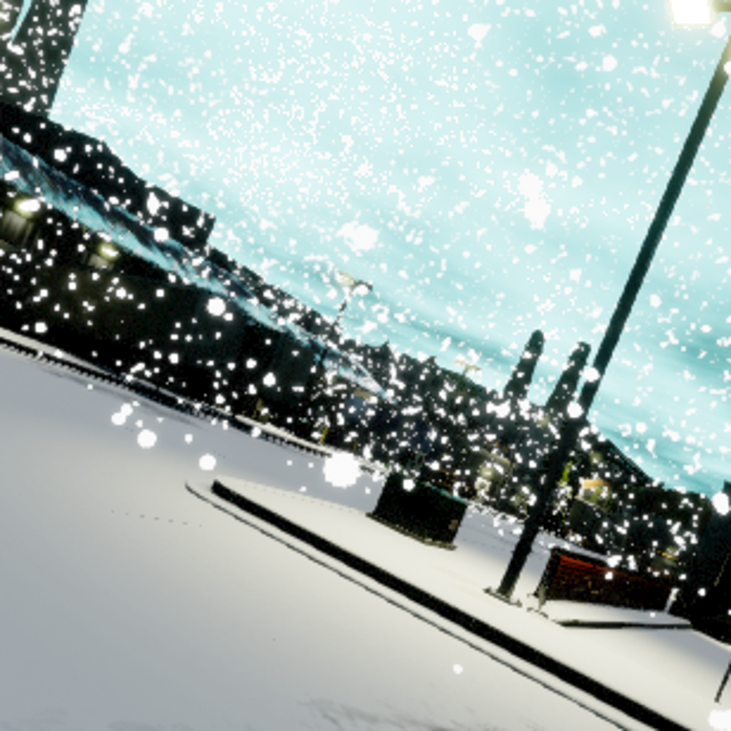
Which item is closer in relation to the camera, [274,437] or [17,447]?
[17,447]

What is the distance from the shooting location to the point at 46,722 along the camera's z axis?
330 cm

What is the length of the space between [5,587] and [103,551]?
1.67 m

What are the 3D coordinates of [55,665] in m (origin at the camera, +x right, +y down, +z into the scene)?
(-1.63, 1.60, 3.90)

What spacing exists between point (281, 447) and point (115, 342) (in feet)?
26.1

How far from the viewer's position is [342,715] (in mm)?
4692

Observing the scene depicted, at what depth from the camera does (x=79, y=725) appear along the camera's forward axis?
11.1 feet

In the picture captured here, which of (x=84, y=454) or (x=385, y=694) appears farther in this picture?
(x=84, y=454)

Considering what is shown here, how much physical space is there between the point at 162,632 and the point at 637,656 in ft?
32.3

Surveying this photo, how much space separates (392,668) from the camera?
246 inches

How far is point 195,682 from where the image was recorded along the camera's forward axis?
14.2ft

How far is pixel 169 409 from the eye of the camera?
28134 mm

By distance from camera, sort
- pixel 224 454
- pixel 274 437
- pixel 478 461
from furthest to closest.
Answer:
pixel 478 461, pixel 274 437, pixel 224 454

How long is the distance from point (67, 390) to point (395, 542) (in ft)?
34.7

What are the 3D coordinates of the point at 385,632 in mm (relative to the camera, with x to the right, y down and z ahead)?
(208, 2744, 7408)

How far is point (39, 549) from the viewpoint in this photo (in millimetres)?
5789

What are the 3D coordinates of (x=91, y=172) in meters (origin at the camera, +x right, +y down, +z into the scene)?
(-14.11, -9.60, 41.80)

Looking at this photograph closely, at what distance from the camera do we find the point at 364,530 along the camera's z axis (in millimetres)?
12926

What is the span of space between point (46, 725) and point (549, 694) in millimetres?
5718

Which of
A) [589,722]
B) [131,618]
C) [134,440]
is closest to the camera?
[131,618]

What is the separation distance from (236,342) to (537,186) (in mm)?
25878

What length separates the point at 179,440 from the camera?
18361mm

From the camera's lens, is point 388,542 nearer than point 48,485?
No
